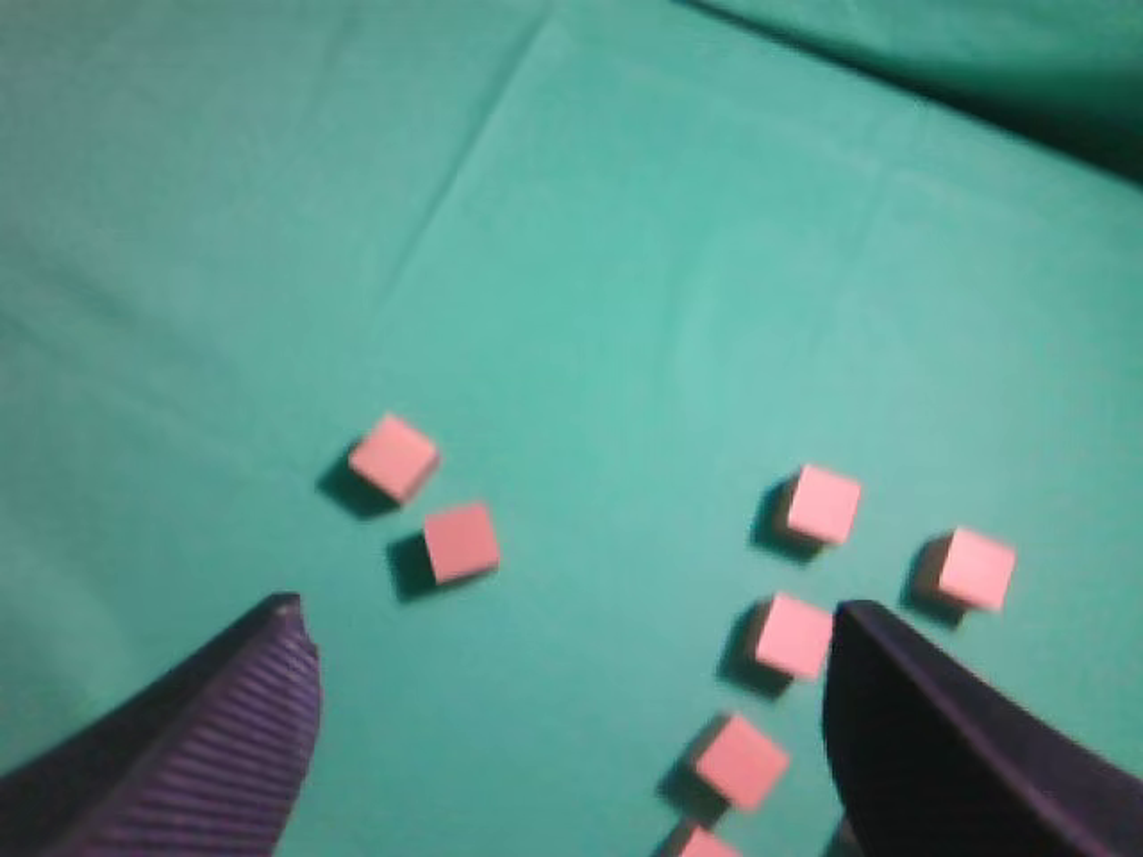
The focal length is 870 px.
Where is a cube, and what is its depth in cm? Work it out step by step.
Location: (395, 459)
Opposite edges: (368, 437), (424, 481)
Apparent span = sqrt((424 - 368)**2 + (481 - 437)**2) = 71 px
True span ~ 3.2 cm
Distance = focal length * true span / apparent span = 870 * 3.2 / 71 = 39.2 cm
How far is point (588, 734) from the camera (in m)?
0.39
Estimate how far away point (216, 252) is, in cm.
44.7
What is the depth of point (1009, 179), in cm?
49.3
